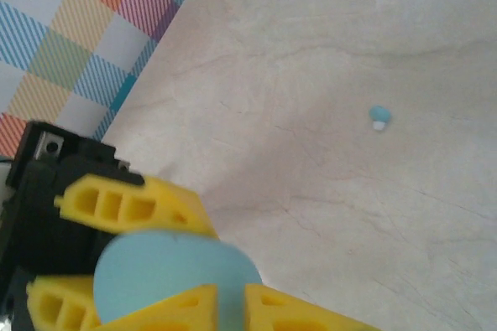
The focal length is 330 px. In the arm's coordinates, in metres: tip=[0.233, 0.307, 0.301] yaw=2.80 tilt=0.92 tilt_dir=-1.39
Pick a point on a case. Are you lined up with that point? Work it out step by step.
Case: at (161, 268)
Where the gripper would land if lowered straight down: (246, 299)
Error right in the image ≈ -0.027 m
Error up in the image ≈ 0.010 m
Image right, in the arm's axes = (cos(yaw), sin(yaw)) = (cos(2.80), sin(2.80)) = (-0.942, 0.335)
Image up, in the arm's axes = (-sin(yaw), cos(yaw)) = (-0.335, -0.942)
Move = error right × image right + error up × image up = -0.027 × (-0.942, 0.335) + 0.010 × (-0.335, -0.942) = (0.022, -0.018) m
New position = tip + move = (0.233, 0.307) + (0.022, -0.018) = (0.255, 0.289) m
Length of the move = √(0.022² + (-0.018)²) = 0.028 m
Lined up (within 0.02 m)? 0.028 ≥ 0.02, so no
